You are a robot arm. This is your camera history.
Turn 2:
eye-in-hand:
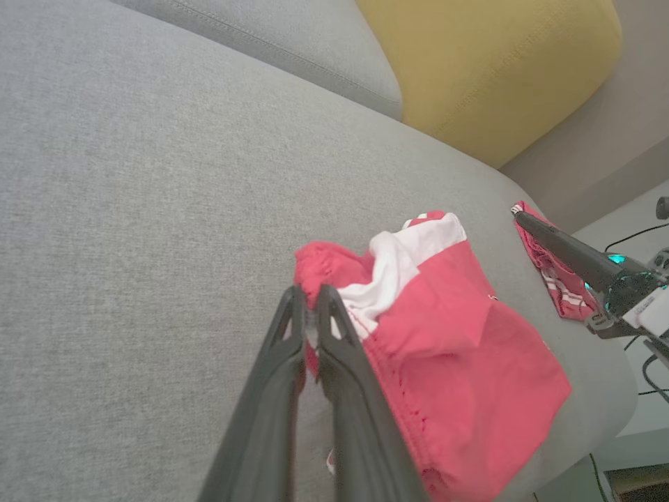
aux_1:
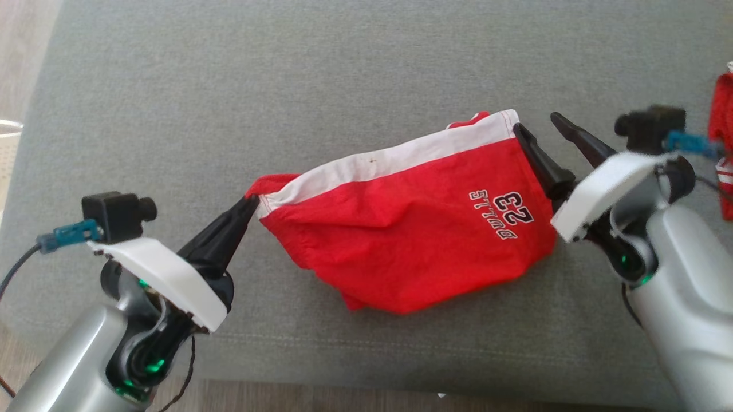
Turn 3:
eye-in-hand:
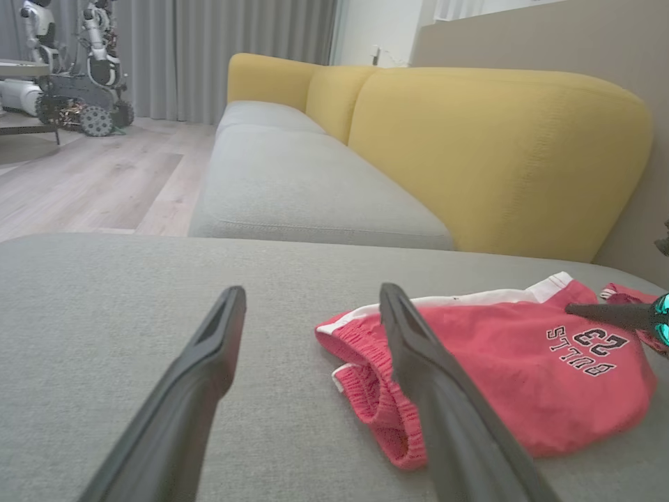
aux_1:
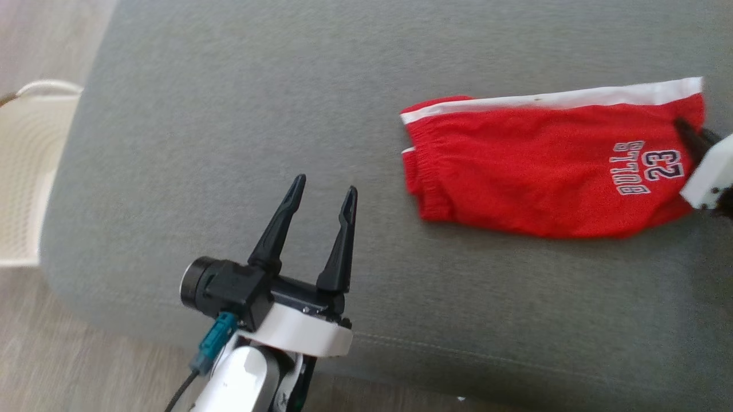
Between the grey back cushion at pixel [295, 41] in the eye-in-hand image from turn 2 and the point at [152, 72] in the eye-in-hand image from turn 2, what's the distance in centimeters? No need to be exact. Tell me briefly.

approx 36 cm

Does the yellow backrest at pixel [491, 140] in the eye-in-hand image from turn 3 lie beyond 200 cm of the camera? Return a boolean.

false

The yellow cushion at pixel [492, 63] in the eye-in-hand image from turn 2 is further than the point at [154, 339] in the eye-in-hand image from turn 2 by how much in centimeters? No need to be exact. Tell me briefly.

49 cm.

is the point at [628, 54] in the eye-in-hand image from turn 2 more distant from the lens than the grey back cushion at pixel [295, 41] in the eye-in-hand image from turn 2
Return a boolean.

true

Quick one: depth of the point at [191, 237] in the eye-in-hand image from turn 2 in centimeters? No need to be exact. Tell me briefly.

Somewhere near 21 cm.

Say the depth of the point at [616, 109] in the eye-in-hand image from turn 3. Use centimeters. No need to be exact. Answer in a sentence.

That's 66 cm.

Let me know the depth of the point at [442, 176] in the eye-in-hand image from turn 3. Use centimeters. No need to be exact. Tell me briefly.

About 90 cm.

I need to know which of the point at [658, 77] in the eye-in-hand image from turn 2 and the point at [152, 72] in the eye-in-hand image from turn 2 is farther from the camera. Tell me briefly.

The point at [658, 77] in the eye-in-hand image from turn 2.

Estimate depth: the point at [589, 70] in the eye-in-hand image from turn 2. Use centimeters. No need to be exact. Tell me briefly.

Estimated at 70 cm.

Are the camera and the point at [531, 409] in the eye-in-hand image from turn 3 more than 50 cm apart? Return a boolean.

false

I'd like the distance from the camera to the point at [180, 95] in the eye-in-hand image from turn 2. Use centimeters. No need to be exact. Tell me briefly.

Approximately 27 cm.

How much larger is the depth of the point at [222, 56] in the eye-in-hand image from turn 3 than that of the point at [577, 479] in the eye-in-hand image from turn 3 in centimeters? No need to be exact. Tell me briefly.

About 297 cm.

